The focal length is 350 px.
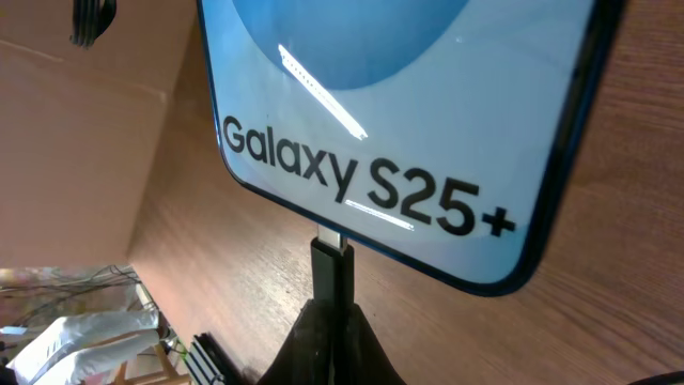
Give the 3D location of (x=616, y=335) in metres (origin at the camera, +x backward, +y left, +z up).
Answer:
(-0.258, -0.208, -0.108)

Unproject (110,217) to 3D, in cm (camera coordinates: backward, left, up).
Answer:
(-74.3, 49.3, -5.7)

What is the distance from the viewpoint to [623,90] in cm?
27.1

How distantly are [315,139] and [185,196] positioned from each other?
0.662 metres

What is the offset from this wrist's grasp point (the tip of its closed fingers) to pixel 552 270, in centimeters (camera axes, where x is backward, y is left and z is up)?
(-19.3, -17.8, -3.1)

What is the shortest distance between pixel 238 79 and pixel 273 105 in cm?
1.1

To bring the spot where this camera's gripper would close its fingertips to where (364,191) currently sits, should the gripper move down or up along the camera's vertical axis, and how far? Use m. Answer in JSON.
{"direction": "up", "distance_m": 0.035}

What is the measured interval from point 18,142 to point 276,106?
29.10 inches

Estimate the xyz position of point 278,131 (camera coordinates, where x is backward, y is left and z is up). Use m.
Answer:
(-0.075, 0.013, 0.013)

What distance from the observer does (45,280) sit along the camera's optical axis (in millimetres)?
1959

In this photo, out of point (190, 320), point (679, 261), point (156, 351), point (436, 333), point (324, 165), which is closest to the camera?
point (324, 165)

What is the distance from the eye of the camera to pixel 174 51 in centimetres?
69.1

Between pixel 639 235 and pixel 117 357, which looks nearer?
pixel 639 235

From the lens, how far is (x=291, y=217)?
18.98 inches

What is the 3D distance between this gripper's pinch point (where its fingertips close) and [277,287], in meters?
0.411

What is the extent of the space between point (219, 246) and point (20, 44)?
43.9cm

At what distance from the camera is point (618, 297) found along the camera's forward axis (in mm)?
260

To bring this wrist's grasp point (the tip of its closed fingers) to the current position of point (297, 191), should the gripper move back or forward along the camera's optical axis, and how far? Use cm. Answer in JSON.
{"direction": "back", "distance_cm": 1.7}

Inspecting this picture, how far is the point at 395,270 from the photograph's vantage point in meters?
0.376

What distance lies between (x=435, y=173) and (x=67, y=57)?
0.741 meters

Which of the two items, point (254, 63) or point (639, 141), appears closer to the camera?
point (254, 63)

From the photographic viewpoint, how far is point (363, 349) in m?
0.065

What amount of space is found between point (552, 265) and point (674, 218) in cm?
8.6

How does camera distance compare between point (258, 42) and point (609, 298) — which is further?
point (609, 298)

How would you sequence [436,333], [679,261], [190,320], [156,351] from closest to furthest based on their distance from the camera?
[679,261], [436,333], [190,320], [156,351]

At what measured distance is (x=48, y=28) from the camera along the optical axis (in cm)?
55.0

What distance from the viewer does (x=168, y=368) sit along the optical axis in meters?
1.703
